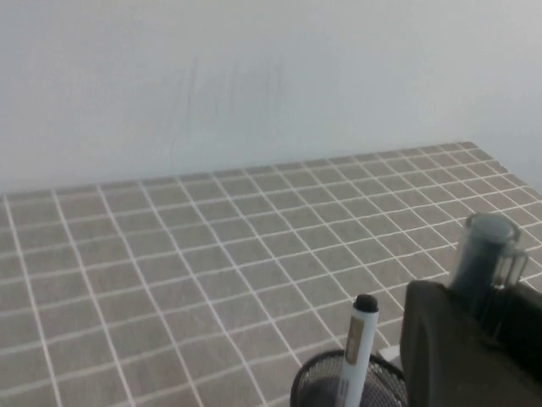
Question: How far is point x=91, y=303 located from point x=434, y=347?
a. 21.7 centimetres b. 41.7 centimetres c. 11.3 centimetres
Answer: b

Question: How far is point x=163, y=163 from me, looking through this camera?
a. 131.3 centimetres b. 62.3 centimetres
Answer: b

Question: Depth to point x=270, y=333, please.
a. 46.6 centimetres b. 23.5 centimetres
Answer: a

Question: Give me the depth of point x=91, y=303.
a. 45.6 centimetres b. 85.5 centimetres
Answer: a

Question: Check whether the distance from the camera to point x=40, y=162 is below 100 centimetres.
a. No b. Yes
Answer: b

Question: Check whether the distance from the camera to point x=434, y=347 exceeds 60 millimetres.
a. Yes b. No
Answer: a

